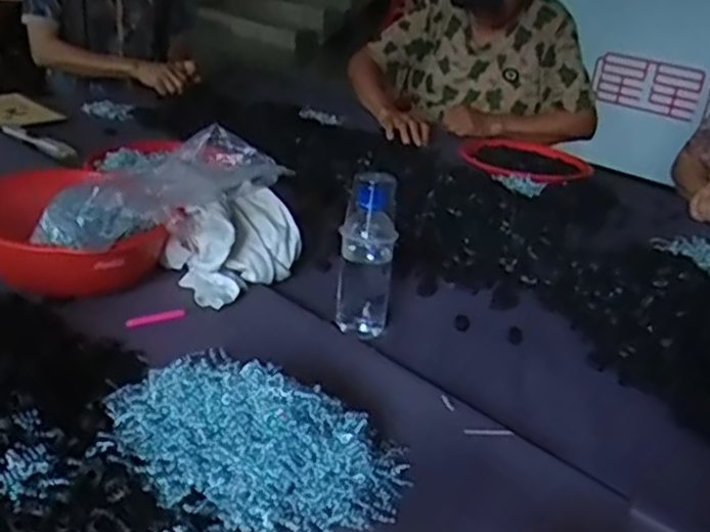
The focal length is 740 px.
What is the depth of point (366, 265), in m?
0.802
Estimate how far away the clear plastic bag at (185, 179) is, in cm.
79.0
